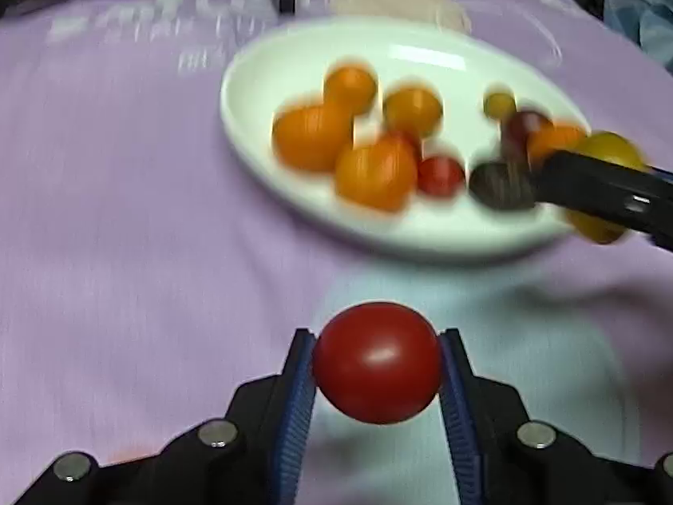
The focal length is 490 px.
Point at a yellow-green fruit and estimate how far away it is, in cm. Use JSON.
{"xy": [607, 147], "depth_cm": 14.9}
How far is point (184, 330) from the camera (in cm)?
20.5
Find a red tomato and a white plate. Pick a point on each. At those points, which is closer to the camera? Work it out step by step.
Red tomato: pixel (376, 356), depth ≈ 10.4 cm
White plate: pixel (283, 68), depth ≈ 34.4 cm
Depths: 10.4 < 34.4
Closer to the camera: red tomato
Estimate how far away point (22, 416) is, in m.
0.15
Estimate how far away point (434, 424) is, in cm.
19.3
